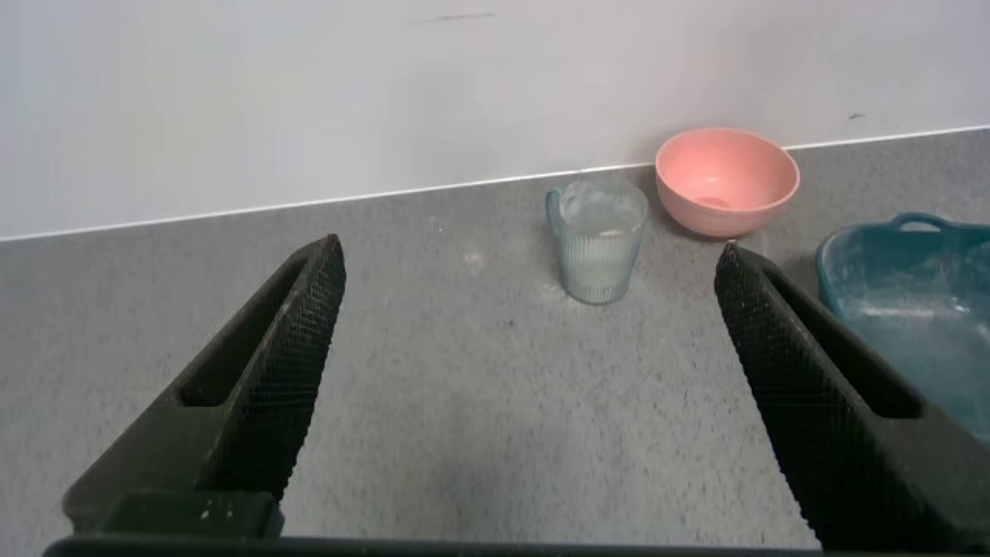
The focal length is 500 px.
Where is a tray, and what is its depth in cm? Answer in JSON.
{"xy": [913, 294], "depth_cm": 47.5}
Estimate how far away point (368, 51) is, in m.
0.550
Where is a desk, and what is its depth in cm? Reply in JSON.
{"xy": [466, 356], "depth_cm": 49.8}
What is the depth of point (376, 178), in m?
0.665
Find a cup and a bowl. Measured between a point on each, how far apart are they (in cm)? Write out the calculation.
Cup: pixel (597, 240), depth ≈ 45.2 cm
Bowl: pixel (726, 180), depth ≈ 58.6 cm
Difference in the image plane ≈ 19.9 cm
Depth difference = 58.6 - 45.2 = 13.4 cm
Distance = sqrt(difference in the image plane^2 + depth difference^2) = sqrt(19.9^2 + 13.4^2) = 24.0 cm
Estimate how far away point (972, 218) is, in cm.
55.2
